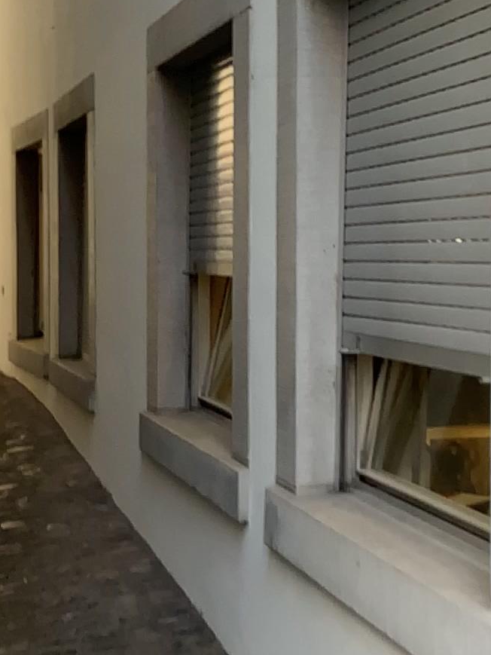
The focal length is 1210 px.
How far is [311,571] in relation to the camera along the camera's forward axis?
8.61 ft

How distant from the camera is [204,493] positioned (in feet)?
11.6

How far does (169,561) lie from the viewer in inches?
149

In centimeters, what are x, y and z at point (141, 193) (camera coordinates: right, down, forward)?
(-36, -46, 418)

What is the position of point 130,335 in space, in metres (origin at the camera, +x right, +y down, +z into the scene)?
(-0.41, 0.03, 4.38)

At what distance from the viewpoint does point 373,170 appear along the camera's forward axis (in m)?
2.51

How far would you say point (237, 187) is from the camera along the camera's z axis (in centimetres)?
314

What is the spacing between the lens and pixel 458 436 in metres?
2.35

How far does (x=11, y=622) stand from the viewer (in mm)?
3502

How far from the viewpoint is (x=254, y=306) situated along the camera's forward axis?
2.98 metres

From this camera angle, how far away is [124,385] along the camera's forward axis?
4471 mm

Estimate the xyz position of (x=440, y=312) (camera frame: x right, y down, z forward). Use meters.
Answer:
(0.36, -0.03, 2.23)
